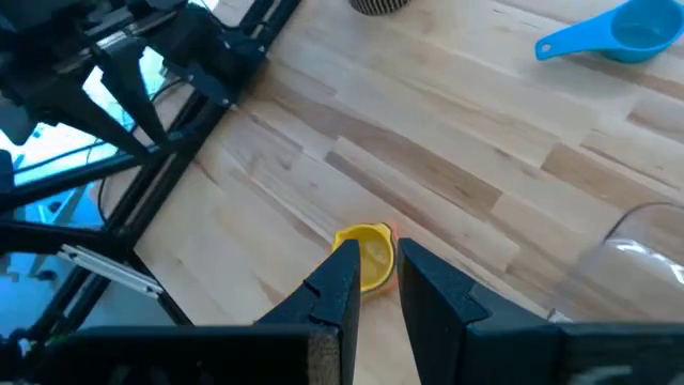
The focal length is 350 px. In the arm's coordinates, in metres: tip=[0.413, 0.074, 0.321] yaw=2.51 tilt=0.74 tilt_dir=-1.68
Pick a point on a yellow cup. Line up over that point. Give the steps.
Yellow cup: pixel (372, 262)
Where the gripper would land: (475, 278)
Offset right in the image: about -0.107 m
Offset up in the image: about 0.018 m
Image right, in the arm's axes = (cos(yaw), sin(yaw)) = (cos(2.51), sin(2.51)) = (-0.807, 0.590)
Image up, in the arm's axes = (-sin(yaw), cos(yaw)) = (-0.590, -0.807)
Move = offset right * image right + offset up * image up = -0.107 * (-0.807, 0.590) + 0.018 * (-0.590, -0.807) = (0.076, -0.078) m
Goal = tip + move = (0.413, 0.074) + (0.076, -0.078) = (0.489, -0.004) m
Length of the move = sqrt(0.076^2 + (-0.078)^2) = 0.109 m
Already lined up (within 0.02 m)? 0.109 >= 0.02, so no
